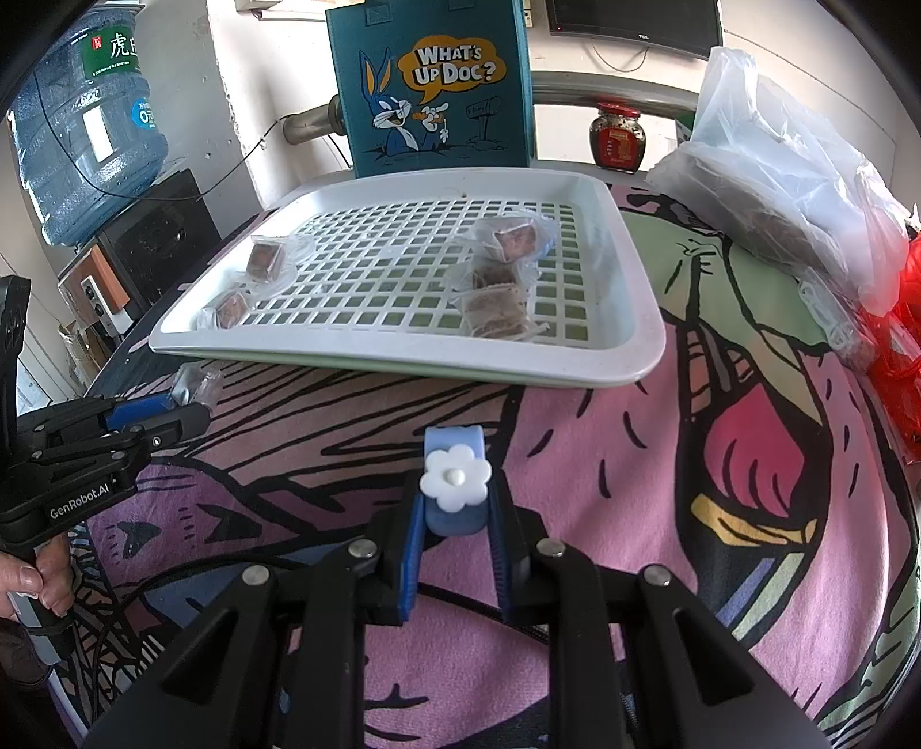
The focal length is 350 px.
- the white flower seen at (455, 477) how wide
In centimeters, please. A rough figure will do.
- Around 2 cm
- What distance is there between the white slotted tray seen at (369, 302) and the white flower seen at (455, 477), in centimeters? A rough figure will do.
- Around 13 cm
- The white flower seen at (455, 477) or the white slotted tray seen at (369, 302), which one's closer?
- The white flower
